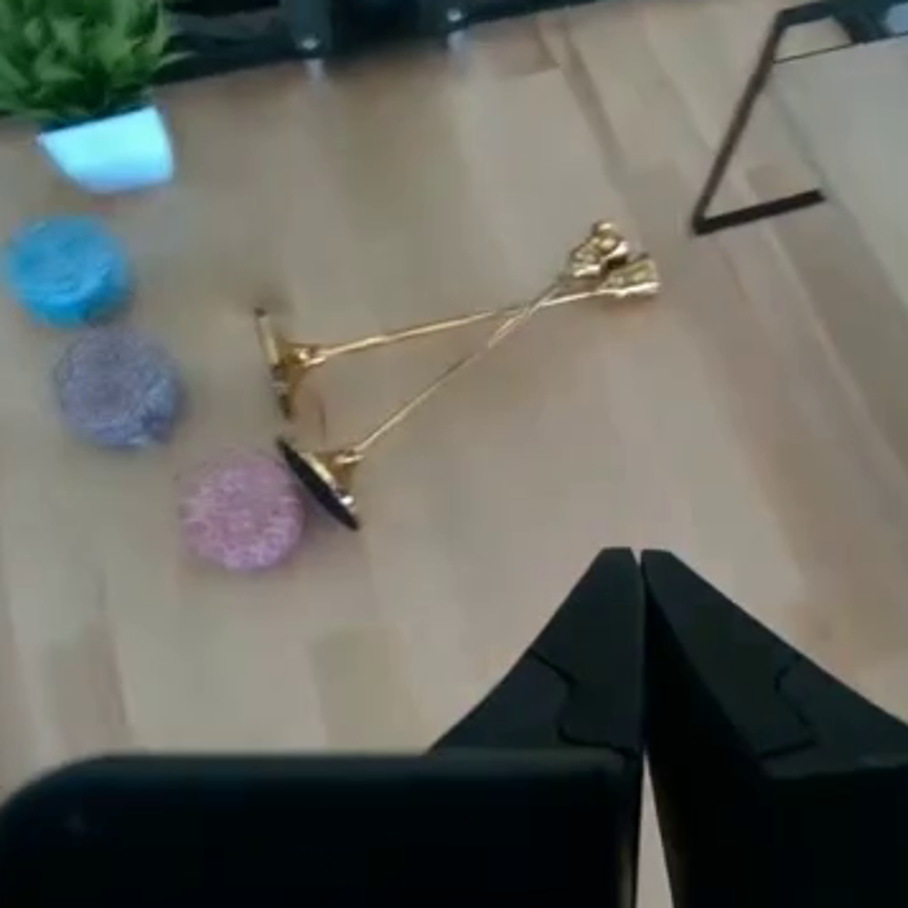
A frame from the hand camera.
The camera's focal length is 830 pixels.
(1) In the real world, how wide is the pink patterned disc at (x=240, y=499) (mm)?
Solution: 60
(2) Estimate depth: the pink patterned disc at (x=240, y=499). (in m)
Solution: 0.433
